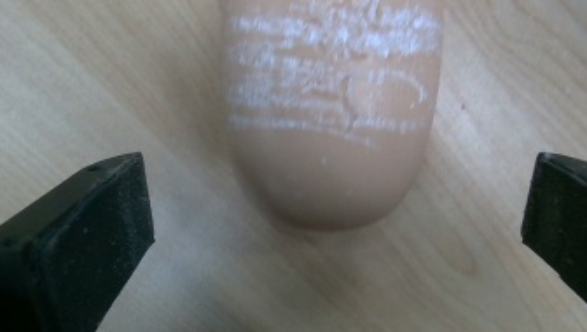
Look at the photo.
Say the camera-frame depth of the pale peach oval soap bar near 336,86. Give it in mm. ~90mm
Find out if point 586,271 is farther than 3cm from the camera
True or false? True
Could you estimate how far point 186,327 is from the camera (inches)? ~5.3in
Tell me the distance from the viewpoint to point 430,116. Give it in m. ~0.100m
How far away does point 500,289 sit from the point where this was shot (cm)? ~13.0cm
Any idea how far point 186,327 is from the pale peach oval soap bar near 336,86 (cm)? ~9.9cm
